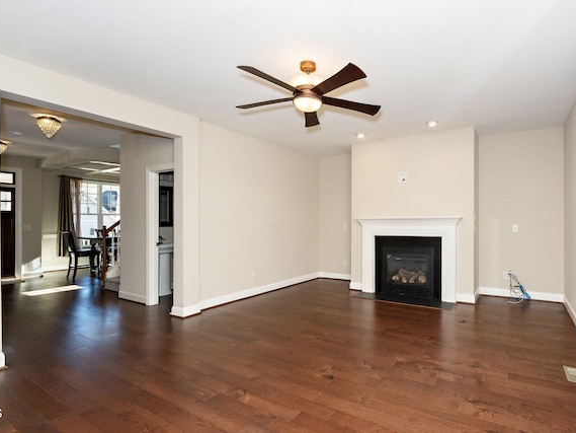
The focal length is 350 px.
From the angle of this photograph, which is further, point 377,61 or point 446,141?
point 446,141

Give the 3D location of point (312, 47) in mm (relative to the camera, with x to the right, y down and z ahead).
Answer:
(193, -1334, 2765)

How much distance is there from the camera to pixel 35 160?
807 cm

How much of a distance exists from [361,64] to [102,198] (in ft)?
30.0

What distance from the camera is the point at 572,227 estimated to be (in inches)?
162

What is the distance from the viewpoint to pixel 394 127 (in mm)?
5054

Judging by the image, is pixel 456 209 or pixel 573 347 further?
pixel 456 209

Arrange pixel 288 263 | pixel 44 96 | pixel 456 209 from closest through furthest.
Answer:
pixel 44 96
pixel 456 209
pixel 288 263

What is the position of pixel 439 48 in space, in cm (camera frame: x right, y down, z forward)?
(120, -133, 277)

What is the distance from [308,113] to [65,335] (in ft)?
11.4

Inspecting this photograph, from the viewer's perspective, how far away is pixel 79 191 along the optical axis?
9270mm

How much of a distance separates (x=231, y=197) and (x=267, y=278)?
1610 millimetres

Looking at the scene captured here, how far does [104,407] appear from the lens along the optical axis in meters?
2.33

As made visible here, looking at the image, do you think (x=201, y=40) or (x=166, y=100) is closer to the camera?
(x=201, y=40)

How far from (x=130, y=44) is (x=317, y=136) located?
3.33 metres

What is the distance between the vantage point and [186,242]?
454 centimetres

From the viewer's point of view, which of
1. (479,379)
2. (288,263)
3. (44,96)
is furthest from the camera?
(288,263)

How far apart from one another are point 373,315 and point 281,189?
286cm

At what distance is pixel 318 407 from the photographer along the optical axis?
2.31m

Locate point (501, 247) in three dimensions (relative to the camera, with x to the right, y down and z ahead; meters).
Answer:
(3.39, 0.50, 5.52)

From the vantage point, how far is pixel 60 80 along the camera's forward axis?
10.8 feet

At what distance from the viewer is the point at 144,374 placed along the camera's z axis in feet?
9.20

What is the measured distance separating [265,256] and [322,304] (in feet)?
4.61
